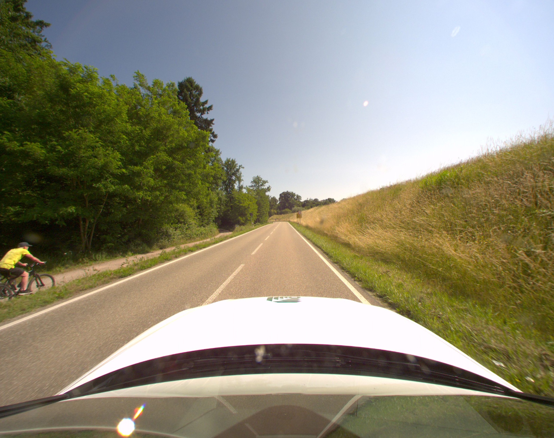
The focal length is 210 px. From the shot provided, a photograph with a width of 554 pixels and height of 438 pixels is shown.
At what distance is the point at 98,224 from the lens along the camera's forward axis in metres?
13.7

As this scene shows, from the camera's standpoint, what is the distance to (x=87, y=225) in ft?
41.9

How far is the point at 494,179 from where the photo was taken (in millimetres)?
6867

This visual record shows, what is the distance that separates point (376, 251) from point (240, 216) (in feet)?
138

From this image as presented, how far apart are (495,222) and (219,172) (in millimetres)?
18632

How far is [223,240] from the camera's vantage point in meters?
15.4

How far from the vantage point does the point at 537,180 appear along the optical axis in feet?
18.8

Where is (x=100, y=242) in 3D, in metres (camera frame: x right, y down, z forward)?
(-12.56, 1.72, 14.39)

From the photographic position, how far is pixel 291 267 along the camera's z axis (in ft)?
21.5

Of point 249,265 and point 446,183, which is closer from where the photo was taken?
point 249,265

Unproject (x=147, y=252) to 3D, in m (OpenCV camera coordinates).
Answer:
(-9.84, 2.49, 15.25)

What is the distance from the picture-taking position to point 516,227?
16.7ft

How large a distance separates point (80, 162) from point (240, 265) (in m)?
10.6

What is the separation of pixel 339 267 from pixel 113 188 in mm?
11839

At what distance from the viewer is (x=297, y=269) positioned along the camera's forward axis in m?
6.21

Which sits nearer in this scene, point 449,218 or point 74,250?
point 449,218

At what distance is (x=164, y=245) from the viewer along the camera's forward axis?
17.9m

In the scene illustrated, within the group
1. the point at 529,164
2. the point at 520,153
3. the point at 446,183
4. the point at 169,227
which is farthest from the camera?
the point at 169,227

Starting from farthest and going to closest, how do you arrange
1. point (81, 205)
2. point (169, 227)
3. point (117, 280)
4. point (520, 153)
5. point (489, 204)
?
point (169, 227), point (81, 205), point (520, 153), point (489, 204), point (117, 280)

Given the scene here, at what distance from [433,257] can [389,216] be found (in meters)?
5.59

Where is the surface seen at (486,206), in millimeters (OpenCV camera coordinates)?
(6271, -349, 6304)

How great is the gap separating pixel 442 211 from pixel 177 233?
2287cm

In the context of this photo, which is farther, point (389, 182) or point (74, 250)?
point (389, 182)
